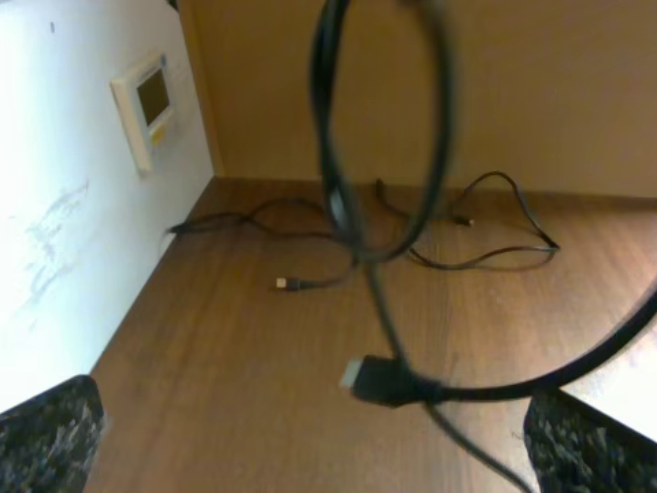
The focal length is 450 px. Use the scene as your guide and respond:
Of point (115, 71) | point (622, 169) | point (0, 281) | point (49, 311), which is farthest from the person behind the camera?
point (622, 169)

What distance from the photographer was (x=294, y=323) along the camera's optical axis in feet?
1.85

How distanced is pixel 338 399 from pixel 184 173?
45.9cm

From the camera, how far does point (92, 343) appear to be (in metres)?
0.52

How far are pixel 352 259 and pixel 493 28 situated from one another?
0.39m

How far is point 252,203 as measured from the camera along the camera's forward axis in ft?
2.58

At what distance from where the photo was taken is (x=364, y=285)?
0.62 m

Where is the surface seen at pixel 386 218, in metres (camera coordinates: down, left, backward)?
(-0.046, -0.096, -0.740)

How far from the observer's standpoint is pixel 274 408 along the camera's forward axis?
0.47 meters

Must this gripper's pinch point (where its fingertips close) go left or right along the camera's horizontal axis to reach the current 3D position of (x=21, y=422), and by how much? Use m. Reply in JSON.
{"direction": "left", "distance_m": 0.047}

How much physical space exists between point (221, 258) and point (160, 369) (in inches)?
7.97

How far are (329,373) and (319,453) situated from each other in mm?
94

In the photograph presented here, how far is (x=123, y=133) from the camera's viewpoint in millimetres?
553

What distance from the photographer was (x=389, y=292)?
1.983 ft

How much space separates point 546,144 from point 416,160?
0.21 m

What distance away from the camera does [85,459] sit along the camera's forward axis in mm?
88

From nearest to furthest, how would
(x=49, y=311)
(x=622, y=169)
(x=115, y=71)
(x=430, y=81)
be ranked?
(x=49, y=311), (x=115, y=71), (x=430, y=81), (x=622, y=169)

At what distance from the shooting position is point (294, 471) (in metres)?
0.42

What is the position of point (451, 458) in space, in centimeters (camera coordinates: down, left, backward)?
(20.4, -11.8, -42.7)

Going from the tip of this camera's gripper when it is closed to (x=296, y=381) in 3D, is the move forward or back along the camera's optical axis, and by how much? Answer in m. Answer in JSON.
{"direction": "forward", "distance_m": 0.403}

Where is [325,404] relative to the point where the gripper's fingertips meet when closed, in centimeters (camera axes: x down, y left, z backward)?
(13.5, 0.1, -38.0)

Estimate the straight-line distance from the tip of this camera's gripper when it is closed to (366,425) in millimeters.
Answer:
392

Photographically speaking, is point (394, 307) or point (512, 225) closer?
point (394, 307)

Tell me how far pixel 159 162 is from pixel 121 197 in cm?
11.0

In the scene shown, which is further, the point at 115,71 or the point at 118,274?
the point at 118,274

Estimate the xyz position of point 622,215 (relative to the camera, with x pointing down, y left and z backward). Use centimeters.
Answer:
(-5.0, -48.2, -73.0)

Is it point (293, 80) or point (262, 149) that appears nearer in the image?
point (293, 80)
